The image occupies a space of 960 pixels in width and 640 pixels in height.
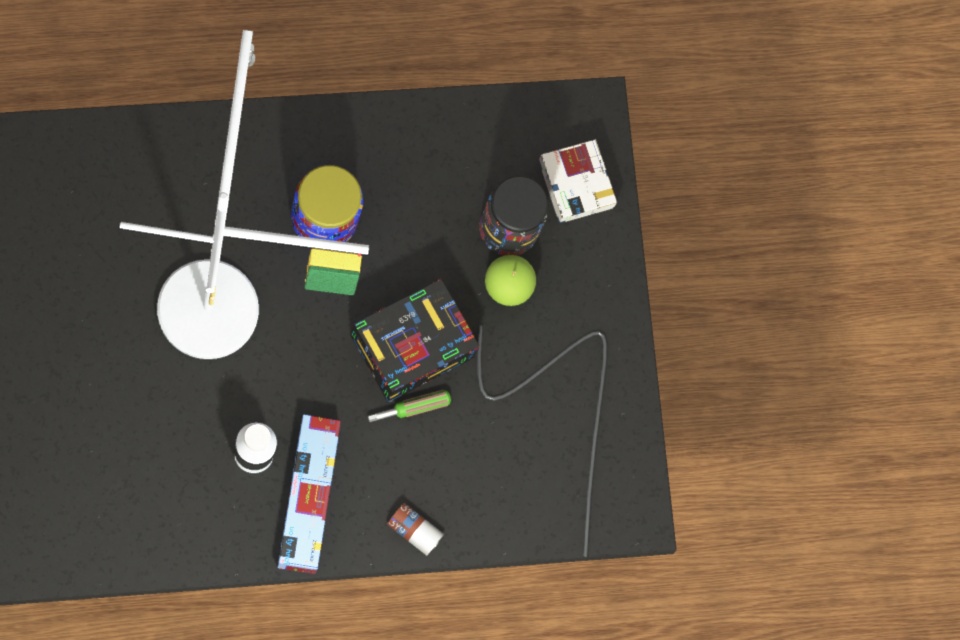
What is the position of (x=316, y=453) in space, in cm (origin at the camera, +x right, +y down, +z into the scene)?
(-19.5, 15.9, 410.8)

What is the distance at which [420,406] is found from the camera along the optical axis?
415.5cm

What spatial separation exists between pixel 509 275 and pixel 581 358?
0.141 meters

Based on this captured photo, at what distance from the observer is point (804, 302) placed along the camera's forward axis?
16.040 feet

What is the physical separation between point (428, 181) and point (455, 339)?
0.226 meters

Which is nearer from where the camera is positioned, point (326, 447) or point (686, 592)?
point (326, 447)

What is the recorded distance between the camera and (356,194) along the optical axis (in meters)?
4.124

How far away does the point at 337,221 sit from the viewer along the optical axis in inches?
161.96

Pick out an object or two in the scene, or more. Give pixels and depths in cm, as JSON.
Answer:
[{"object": "bottle", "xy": [255, 447], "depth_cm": 404.0}, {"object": "box", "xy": [577, 181], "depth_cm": 423.5}]

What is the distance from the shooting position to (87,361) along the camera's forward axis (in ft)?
13.589

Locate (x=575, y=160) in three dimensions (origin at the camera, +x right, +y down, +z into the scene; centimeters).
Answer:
(11.8, -19.6, 424.1)

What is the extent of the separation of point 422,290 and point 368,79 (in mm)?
819

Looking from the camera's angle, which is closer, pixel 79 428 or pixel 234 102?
pixel 234 102

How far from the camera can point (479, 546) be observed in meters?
4.141

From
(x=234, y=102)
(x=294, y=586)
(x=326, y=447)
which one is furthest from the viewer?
(x=294, y=586)

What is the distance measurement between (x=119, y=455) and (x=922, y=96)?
1.460 meters

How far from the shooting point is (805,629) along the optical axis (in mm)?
4776

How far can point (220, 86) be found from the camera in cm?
487.0
